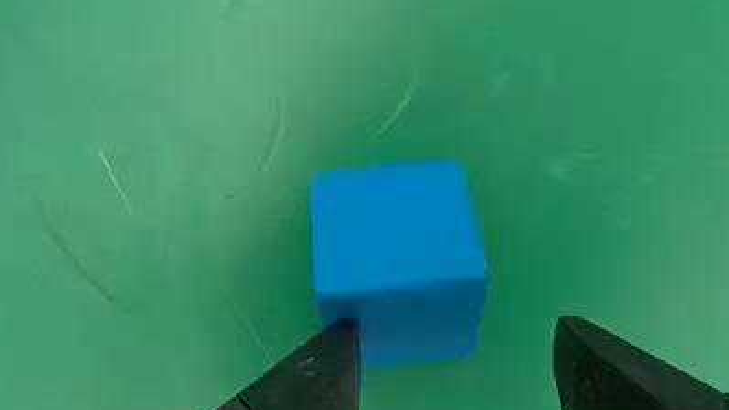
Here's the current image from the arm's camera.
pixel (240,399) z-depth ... 71 mm.
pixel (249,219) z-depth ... 129 mm.
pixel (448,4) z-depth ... 128 mm.
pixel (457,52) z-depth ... 129 mm.
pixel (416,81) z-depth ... 129 mm.
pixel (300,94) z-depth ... 128 mm.
